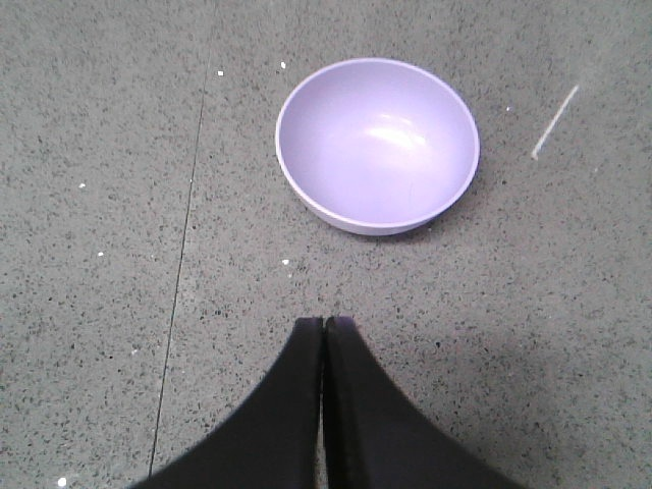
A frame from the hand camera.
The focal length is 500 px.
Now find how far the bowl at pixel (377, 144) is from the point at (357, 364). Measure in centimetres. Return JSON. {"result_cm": 30.0}
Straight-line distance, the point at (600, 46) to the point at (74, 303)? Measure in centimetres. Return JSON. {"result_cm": 47.2}
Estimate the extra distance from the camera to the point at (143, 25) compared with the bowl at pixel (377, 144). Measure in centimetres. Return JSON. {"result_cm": 6.6}
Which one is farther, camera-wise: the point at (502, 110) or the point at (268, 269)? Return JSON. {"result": "point at (502, 110)"}
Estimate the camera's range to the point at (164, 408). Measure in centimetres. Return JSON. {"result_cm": 31.0}
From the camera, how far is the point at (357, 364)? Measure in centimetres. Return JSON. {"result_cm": 9.3}
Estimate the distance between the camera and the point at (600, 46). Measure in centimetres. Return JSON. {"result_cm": 44.9}
